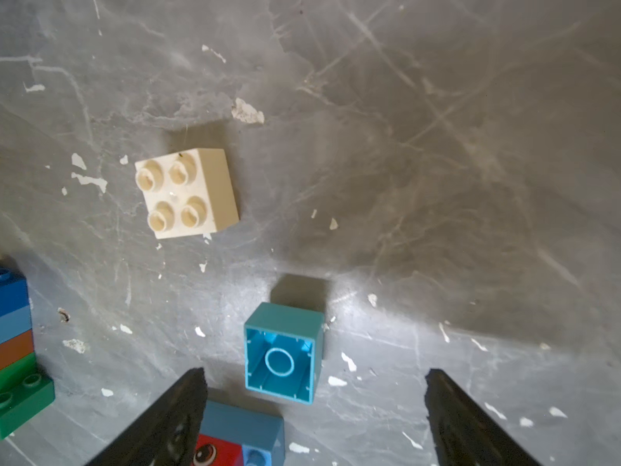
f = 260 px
TCP lateral offset to the long blue brick at pixel (15, 319) (m; positive means right) ... -0.197
tool tip to the long blue brick at pixel (15, 319) along axis (m) ... 0.068
